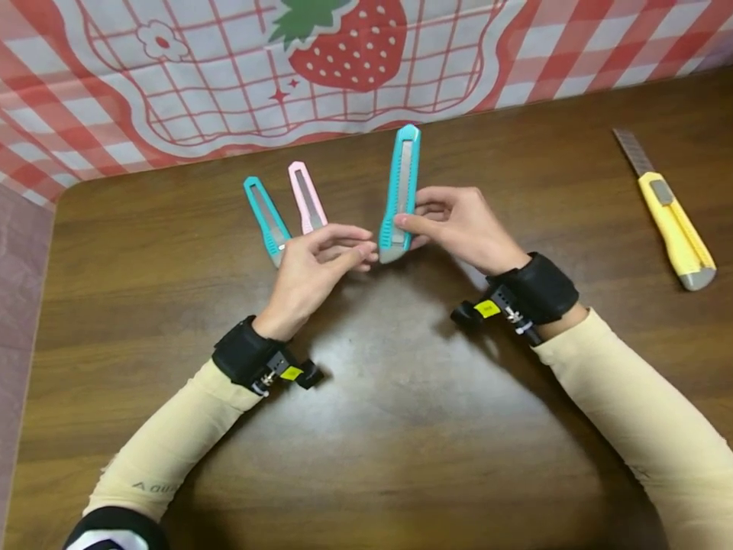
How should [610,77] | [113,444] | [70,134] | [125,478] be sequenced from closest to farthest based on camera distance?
[125,478] < [113,444] < [70,134] < [610,77]

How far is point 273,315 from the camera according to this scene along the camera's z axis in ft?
1.102

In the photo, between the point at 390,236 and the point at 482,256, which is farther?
the point at 390,236

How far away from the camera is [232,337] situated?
0.342 m

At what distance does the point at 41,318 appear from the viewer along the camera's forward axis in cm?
43.9

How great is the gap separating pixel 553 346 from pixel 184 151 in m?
0.523

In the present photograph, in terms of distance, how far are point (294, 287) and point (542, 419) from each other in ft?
0.968

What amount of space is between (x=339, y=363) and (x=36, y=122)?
0.491m

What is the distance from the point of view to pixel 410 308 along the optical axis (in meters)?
0.445

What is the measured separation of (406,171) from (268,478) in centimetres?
38.6

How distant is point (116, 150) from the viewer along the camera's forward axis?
478 mm

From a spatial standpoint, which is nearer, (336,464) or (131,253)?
(336,464)

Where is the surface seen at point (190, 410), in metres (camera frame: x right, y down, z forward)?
(-0.163, 0.139, 0.327)

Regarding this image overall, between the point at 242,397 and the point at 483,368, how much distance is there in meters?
0.258

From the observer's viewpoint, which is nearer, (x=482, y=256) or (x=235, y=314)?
(x=482, y=256)

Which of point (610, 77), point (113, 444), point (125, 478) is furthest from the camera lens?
point (610, 77)

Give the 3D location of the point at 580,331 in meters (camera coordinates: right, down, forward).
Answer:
(0.180, 0.053, 0.340)

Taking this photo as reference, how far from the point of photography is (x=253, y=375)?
1.138 feet

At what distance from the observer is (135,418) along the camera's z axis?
39.6 cm

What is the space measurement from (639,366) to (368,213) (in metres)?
0.320

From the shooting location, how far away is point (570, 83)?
0.525 m

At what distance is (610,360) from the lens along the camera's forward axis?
334 millimetres

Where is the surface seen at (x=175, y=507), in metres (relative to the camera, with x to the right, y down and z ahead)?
(-0.202, 0.273, 0.372)
